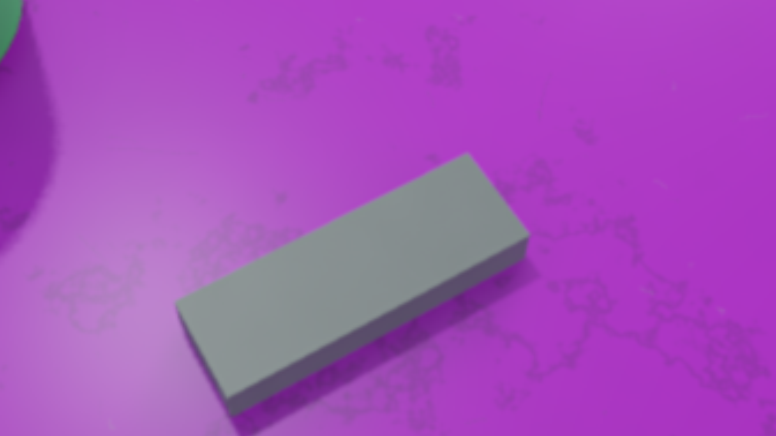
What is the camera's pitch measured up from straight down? Approx. 30°
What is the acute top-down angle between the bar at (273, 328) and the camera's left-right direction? Approx. 31°
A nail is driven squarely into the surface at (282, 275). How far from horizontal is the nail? Approx. 90°
